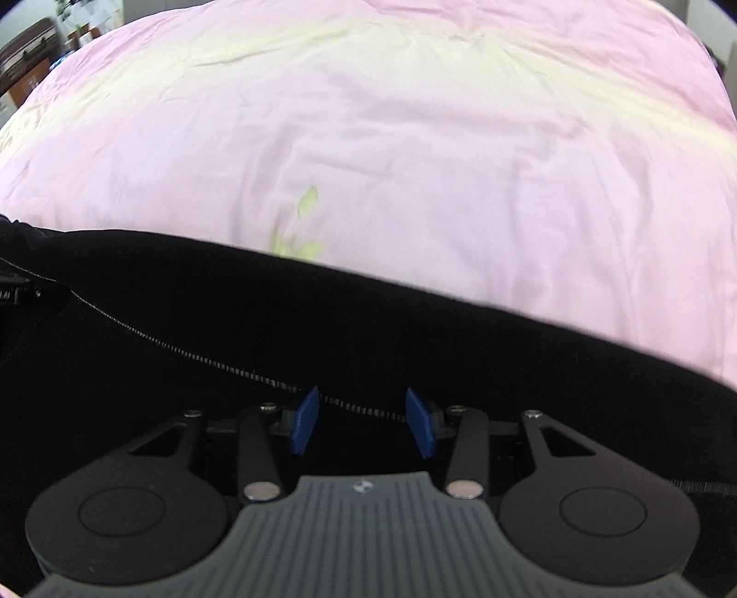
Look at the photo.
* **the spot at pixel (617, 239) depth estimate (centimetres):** 18
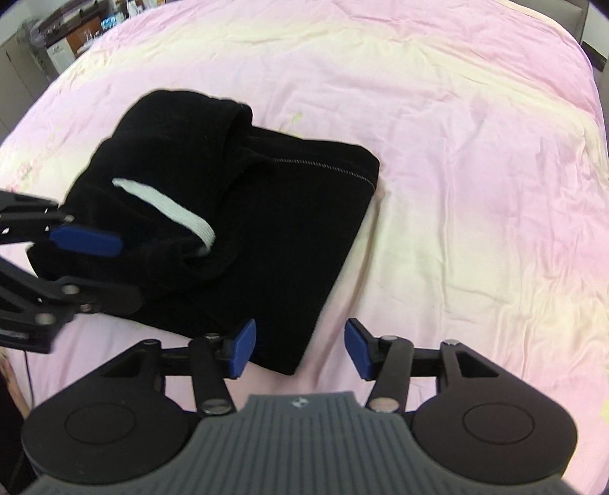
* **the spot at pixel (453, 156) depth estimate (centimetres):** 32
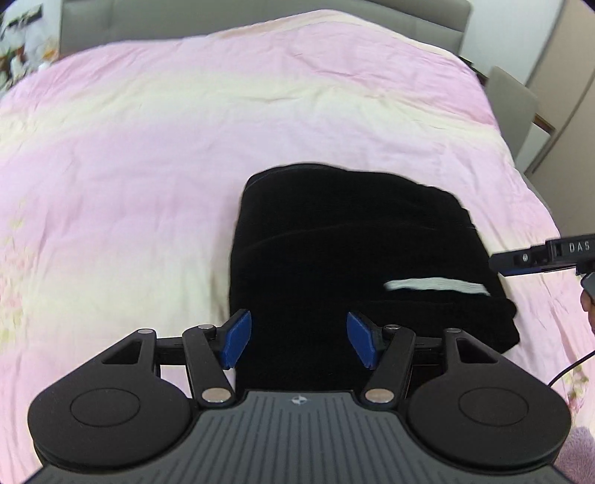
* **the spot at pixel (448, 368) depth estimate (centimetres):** 7
